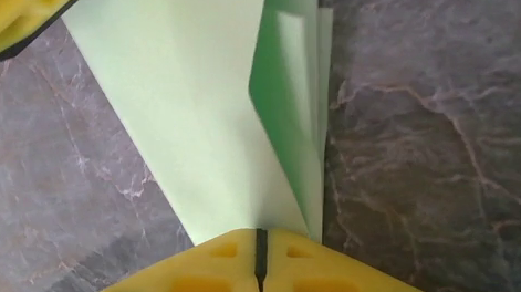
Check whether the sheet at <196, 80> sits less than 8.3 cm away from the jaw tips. Yes
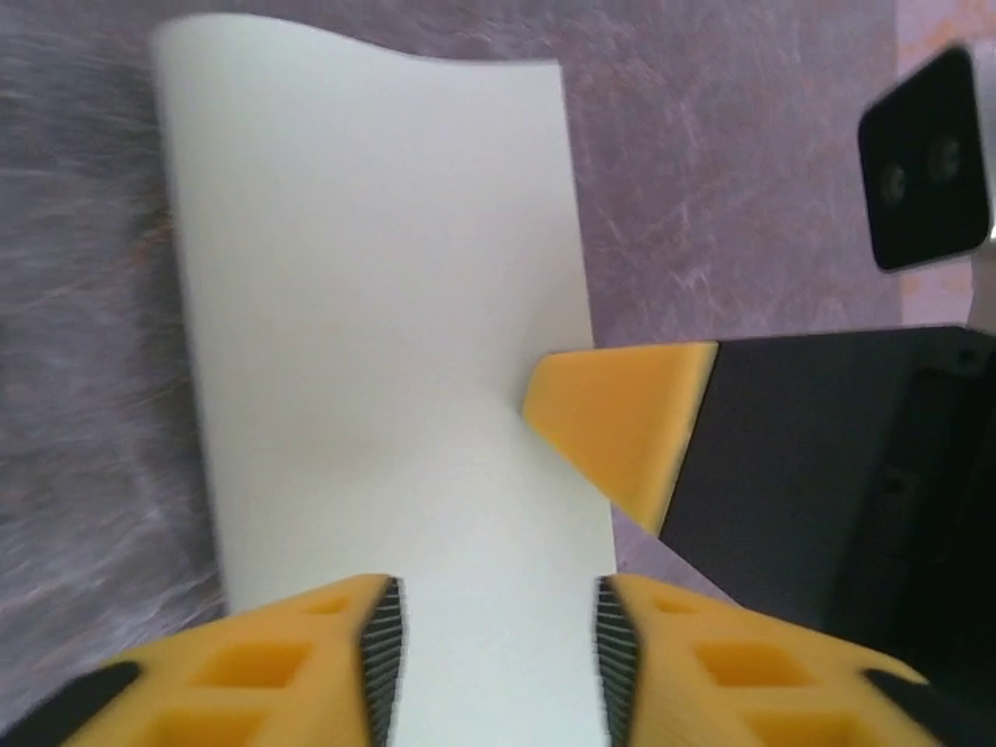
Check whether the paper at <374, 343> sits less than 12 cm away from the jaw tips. Yes
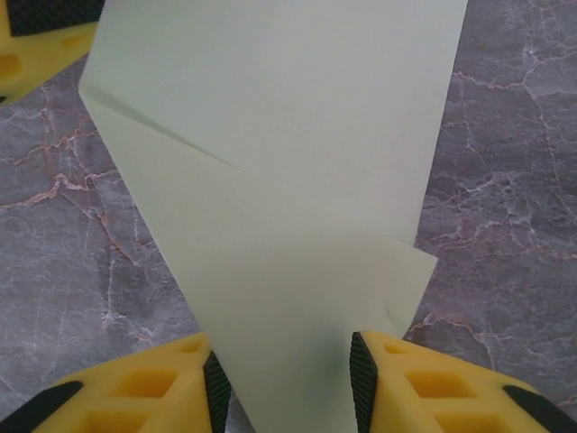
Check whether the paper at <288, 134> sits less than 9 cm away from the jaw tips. Yes
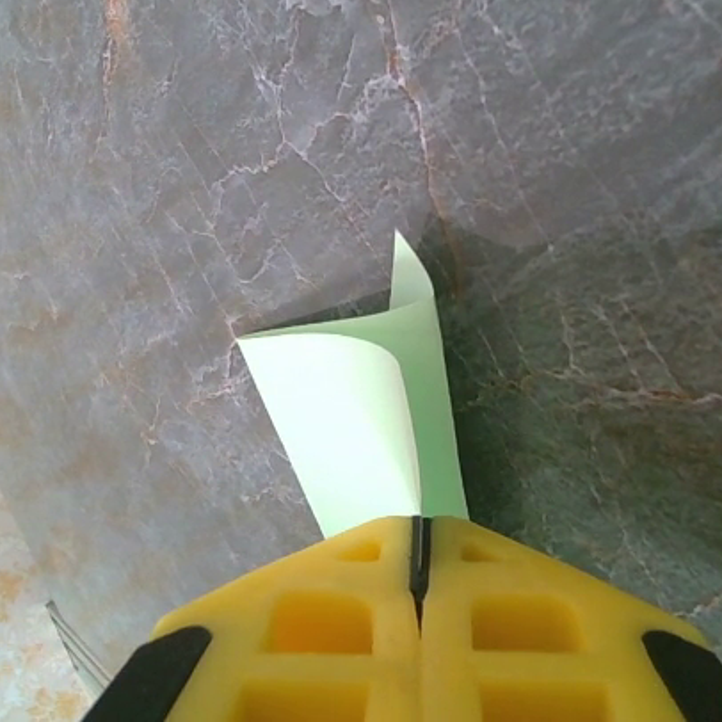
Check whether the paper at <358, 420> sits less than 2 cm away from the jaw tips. No
